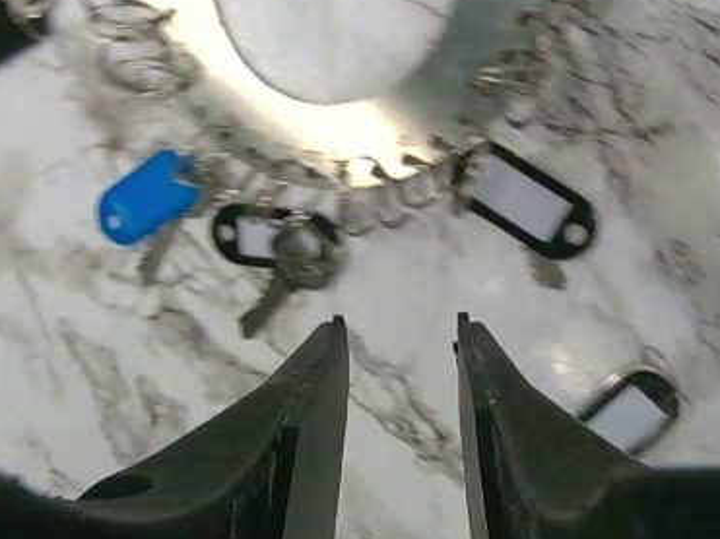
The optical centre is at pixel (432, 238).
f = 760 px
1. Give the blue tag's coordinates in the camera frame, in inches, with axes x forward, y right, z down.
(10.6, -3.9, -0.6)
